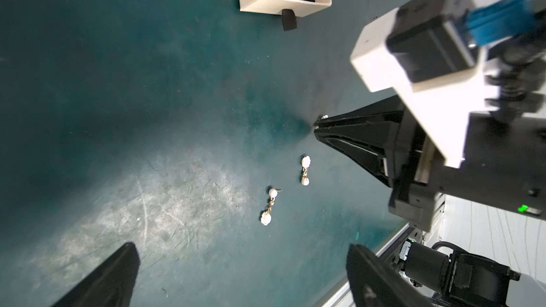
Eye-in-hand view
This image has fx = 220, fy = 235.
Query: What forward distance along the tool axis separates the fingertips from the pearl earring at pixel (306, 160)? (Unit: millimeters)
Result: 132 mm
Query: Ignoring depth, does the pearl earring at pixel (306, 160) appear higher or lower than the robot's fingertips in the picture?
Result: higher
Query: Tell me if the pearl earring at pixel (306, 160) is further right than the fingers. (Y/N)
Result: Y
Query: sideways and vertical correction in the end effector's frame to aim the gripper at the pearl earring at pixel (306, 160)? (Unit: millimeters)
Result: 64 mm to the right / 37 mm down
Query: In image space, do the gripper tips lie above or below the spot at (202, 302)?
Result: above
